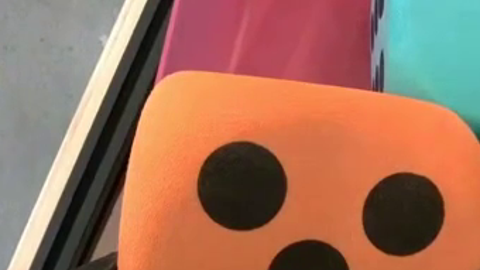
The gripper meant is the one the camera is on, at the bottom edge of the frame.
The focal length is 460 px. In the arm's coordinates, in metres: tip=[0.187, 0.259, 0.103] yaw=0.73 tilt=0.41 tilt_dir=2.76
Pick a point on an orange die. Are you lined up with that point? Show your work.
Orange die: at (300, 260)
Spot straight below the gripper: (300, 267)
Error right in the image ≈ 0.002 m
Error up in the image ≈ 0.004 m
Image right, in the arm's axes = (cos(yaw), sin(yaw)) = (cos(0.73), sin(0.73)) = (0.745, 0.667)
Image up, in the arm's axes = (-sin(yaw), cos(yaw)) = (-0.667, 0.745)
Move = error right · image right + error up · image up = 0.002 · (0.745, 0.667) + 0.004 · (-0.667, 0.745) = (-0.001, 0.004) m
Goal = tip + move = (0.187, 0.259) + (-0.001, 0.004) = (0.186, 0.263) m
Distance to move = √((-0.001)² + 0.004²) = 0.004 m
Lined up (within 0.02 m)? 0.004 < 0.02, so yes
